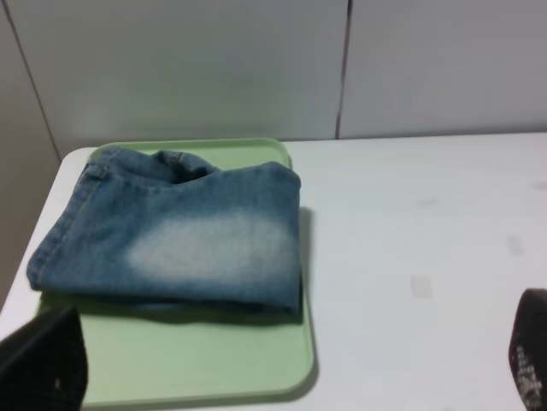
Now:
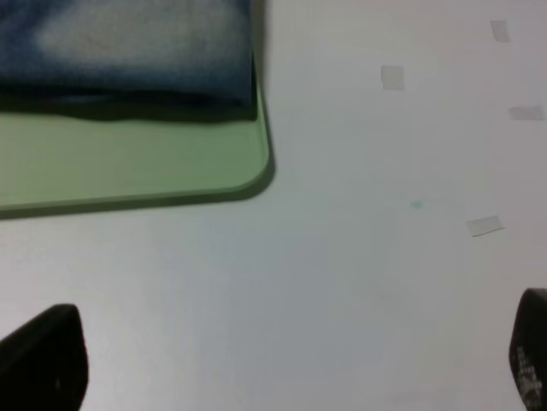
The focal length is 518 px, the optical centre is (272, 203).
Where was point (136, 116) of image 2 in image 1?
[201, 319]
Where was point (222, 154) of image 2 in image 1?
[273, 356]
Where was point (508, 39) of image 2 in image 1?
[523, 254]
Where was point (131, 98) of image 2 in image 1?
[198, 303]
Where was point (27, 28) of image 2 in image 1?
[122, 247]
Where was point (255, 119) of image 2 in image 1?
[301, 323]
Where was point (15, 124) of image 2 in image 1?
[101, 325]
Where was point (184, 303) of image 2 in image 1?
out of view
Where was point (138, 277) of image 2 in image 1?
out of view
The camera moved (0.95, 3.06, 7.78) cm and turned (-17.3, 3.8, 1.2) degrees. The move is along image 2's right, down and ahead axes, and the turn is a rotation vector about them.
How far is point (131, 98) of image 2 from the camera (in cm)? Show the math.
Same point in image 1: (198, 303)
Lens distortion: small
Corrected for the turn = (198, 303) rotated by (17.3, -3.8, -1.2) degrees = (164, 147)
Disparity in y = 147 − 98 = 49 px
Pixels from centre = 147 − 203 = -56 px
Depth = (focal length × move down − pixels from centre × move ahead) / disparity = (518 × 3.06 − (-56) × 7.78) / 49 = (1585.08 − (-435.68)) / 49 = 2020.76 / 49 = 41.2 cm
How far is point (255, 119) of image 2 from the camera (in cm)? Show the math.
Same point in image 1: (301, 323)
Lens distortion: small
Corrected for the turn = (301, 323) rotated by (17.3, -3.8, -1.2) degrees = (267, 164)
Disparity in y = 164 − 119 = 45 px
Pixels from centre = 164 − 203 = -39 px
Depth = (focal length × move down − pixels from centre × move ahead) / disparity = (518 × 3.06 − (-39) × 7.78) / 45 = (1585.08 − (-303.42)) / 45 = 1888.5 / 45 = 42.0 cm
